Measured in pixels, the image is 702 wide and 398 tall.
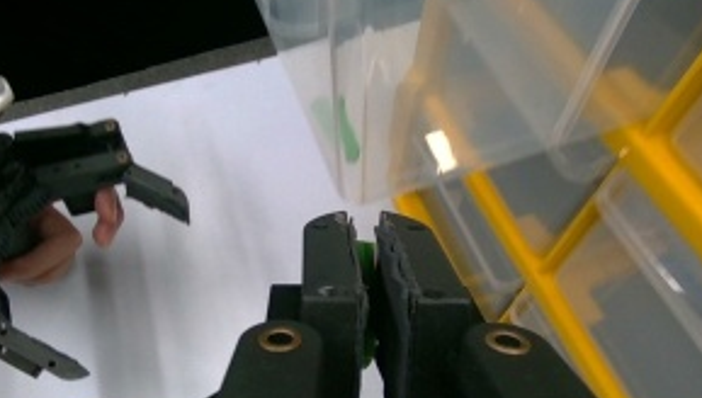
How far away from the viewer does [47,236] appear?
0.994 ft

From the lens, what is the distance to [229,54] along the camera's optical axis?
1.217 metres

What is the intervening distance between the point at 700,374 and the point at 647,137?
0.081 m

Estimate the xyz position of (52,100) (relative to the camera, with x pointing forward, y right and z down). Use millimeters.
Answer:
(1146, -675, -223)

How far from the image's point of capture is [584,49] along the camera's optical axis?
0.134 meters

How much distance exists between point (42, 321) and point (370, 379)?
229mm

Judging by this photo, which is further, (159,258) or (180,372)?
(159,258)

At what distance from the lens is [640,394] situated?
21.0 cm

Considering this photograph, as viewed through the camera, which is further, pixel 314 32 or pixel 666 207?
pixel 666 207

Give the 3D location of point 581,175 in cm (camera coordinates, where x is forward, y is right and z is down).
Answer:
(19.5, 8.2, -0.8)

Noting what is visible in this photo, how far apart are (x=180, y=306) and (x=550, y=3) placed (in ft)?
1.030

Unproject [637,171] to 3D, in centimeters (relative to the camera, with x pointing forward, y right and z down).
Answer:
(17.5, 9.1, -0.9)

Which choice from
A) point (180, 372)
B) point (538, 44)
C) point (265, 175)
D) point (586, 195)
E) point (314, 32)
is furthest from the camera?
point (265, 175)

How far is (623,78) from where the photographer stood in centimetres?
14.9

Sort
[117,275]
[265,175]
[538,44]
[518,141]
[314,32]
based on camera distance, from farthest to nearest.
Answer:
[265,175]
[117,275]
[518,141]
[538,44]
[314,32]

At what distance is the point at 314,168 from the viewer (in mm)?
432

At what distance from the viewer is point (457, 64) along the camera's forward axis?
0.399ft

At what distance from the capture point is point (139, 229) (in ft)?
1.286

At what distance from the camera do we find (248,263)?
1.252 feet

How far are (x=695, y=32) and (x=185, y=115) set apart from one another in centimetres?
39.0

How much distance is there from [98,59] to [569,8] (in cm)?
118.0

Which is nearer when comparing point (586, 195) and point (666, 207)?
point (666, 207)

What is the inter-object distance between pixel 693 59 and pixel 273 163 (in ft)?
1.062
